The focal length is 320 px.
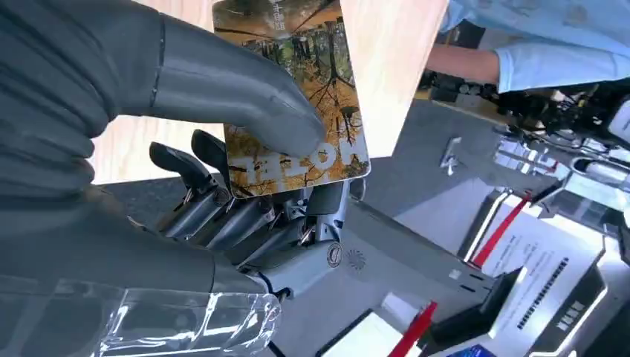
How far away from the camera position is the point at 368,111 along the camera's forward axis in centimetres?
44.1

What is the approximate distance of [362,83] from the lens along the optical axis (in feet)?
1.312
